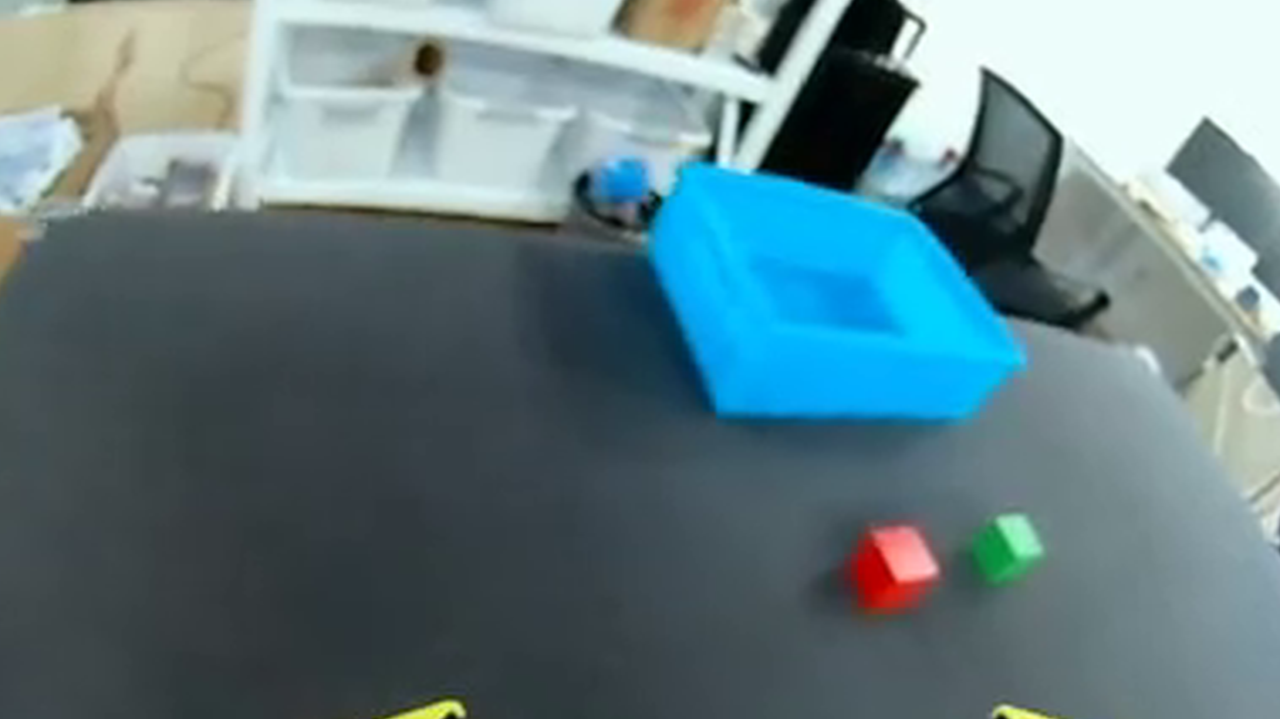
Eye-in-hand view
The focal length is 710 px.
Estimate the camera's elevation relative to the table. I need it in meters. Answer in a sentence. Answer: The lens's height over the table is 0.253 m.
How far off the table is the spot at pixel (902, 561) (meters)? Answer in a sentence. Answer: The spot at pixel (902, 561) is 0.025 m above the table.
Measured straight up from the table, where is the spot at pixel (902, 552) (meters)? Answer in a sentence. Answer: Relative to the table, the height of the spot at pixel (902, 552) is 0.026 m.
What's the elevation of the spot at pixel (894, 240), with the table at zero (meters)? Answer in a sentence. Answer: Measured up from the table, the spot at pixel (894, 240) is at 0.047 m.
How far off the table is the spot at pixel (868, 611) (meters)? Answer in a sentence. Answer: Relative to the table, the height of the spot at pixel (868, 611) is 0.000 m.
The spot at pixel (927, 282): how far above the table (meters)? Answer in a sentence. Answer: Measured up from the table, the spot at pixel (927, 282) is at 0.044 m.
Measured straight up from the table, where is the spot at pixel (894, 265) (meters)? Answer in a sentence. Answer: Measured up from the table, the spot at pixel (894, 265) is at 0.029 m.
